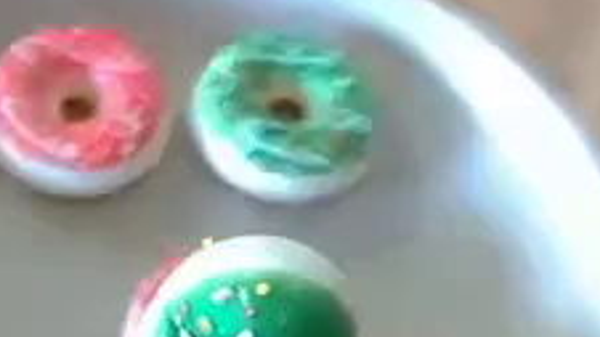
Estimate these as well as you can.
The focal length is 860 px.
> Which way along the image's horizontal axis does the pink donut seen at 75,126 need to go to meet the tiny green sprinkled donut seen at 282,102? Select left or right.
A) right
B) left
A
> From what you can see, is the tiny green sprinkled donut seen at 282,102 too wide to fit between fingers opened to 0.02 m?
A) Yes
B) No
A
